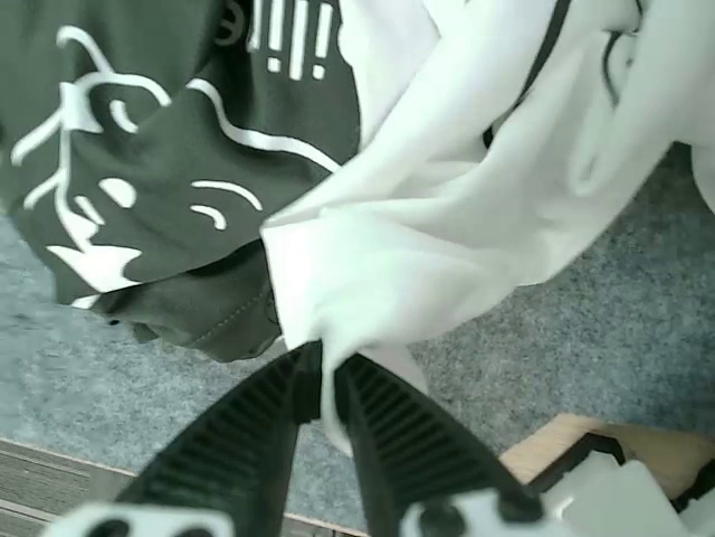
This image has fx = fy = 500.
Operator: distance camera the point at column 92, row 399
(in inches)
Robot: 10.5 inches, roughly.
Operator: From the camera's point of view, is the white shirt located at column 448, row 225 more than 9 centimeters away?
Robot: yep
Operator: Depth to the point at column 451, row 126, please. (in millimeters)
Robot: About 134 millimeters.
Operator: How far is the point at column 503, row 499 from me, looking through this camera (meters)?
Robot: Depth: 0.077 meters.
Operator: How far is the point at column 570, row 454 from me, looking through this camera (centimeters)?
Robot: Looks like 23.0 centimeters.
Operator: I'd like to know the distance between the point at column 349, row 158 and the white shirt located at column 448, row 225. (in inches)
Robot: I get 1.3 inches.
